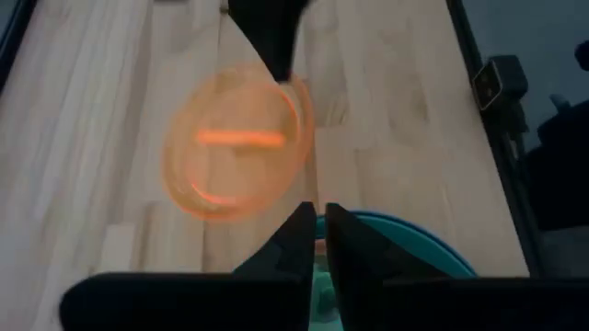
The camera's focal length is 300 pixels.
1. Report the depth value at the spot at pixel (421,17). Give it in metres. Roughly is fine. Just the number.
0.41
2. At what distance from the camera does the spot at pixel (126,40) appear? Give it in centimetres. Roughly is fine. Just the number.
48
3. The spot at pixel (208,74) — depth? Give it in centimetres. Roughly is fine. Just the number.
43
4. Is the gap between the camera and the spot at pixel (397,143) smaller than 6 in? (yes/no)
no
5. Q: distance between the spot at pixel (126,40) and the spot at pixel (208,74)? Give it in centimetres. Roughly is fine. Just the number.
17
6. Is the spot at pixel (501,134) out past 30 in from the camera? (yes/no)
no
